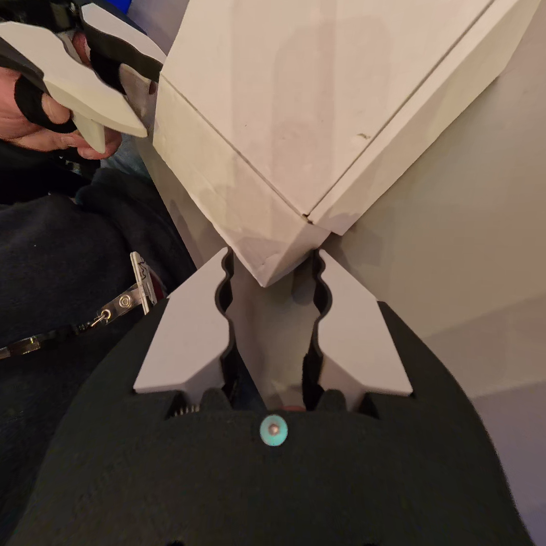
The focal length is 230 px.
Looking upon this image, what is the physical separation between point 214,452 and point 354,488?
2.7cm

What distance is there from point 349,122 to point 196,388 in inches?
4.38

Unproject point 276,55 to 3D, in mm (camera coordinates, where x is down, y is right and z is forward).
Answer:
(-102, 2, 107)

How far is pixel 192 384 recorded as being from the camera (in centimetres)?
6.3

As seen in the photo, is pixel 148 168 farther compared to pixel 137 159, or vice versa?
pixel 137 159

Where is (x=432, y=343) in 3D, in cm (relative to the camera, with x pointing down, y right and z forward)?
(3.9, 9.0, 12.9)

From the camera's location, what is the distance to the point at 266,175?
11.5 cm

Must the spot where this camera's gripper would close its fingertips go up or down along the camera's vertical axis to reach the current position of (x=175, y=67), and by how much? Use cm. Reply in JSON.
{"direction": "up", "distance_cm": 11.2}

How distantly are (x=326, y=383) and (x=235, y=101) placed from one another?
0.458ft

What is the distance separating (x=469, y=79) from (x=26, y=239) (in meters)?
0.286

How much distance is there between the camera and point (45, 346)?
0.157 metres

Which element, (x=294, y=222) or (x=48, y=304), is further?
(x=48, y=304)

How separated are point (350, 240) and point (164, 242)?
188mm

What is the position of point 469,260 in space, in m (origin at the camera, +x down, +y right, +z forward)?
(-0.006, 0.102, 0.119)

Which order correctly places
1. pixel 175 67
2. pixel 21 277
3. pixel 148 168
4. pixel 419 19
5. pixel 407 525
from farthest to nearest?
1. pixel 148 168
2. pixel 21 277
3. pixel 175 67
4. pixel 419 19
5. pixel 407 525

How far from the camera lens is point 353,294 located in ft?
0.315

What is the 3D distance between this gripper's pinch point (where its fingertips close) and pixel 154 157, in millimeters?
200

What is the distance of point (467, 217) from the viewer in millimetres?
119

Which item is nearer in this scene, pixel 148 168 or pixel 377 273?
pixel 377 273

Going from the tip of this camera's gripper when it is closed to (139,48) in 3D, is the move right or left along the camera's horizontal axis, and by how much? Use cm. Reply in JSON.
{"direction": "left", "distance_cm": 9.9}

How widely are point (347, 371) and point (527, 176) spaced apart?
0.129 meters

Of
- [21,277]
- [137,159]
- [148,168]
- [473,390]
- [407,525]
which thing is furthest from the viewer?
[137,159]

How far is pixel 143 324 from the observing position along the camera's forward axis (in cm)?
8.0

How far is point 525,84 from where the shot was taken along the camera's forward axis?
0.347 feet

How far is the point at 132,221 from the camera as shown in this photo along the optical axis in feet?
0.811

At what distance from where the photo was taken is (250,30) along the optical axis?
0.370ft

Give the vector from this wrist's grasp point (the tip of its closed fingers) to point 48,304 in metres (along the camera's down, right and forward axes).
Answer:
(0.037, -0.163, 0.012)
